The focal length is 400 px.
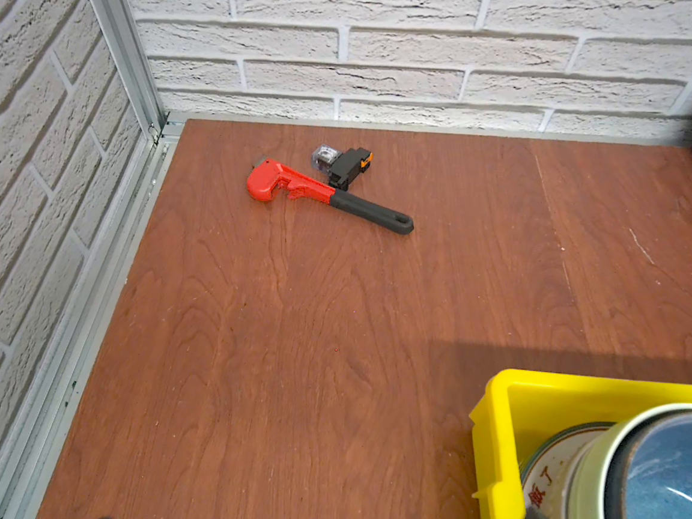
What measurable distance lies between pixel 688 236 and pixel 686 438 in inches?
14.81

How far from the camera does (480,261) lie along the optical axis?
50.2cm

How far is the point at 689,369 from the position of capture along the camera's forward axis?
1.426 feet

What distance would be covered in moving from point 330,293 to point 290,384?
11.1 centimetres

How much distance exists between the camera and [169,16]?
1.876 ft

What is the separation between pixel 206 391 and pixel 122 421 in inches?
3.25

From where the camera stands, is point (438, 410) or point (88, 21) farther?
point (88, 21)

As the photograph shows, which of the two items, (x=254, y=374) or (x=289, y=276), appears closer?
(x=254, y=374)

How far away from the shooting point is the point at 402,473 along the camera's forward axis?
356mm

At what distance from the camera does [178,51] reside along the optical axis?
60.6 centimetres

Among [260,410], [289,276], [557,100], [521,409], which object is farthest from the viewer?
[557,100]

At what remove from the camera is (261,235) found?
0.51m

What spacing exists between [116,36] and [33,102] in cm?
18.6

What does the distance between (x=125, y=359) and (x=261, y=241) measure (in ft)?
0.65

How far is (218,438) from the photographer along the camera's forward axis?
364 millimetres

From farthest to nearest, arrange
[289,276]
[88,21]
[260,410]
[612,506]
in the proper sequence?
[88,21] → [289,276] → [260,410] → [612,506]

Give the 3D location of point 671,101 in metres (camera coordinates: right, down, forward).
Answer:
(0.465, -0.208, 0.639)

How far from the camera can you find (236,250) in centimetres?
49.3

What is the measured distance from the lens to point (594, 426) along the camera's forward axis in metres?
0.34

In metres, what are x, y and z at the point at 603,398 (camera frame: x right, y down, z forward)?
(0.195, 0.100, 0.312)

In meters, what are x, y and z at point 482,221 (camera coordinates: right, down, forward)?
(0.173, -0.042, 0.539)

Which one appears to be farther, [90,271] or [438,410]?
[90,271]

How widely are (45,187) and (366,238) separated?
37.1cm
